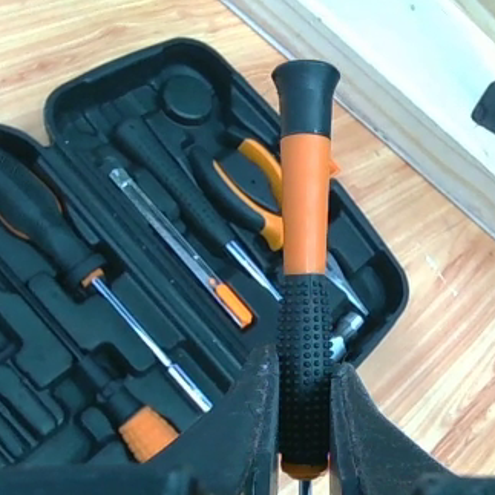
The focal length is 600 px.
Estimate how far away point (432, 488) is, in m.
0.04
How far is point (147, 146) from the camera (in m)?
0.39
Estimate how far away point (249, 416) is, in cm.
10.1
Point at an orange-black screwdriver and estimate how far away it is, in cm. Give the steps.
Location: (305, 83)
Endpoints: (279, 360), (331, 360)
Apparent size = 331 − 279 = 52 px
Real size ≈ 1.2 cm
Distance = focal length × real size ÷ apparent size = 600 × 1.2 ÷ 52 = 13.8 cm
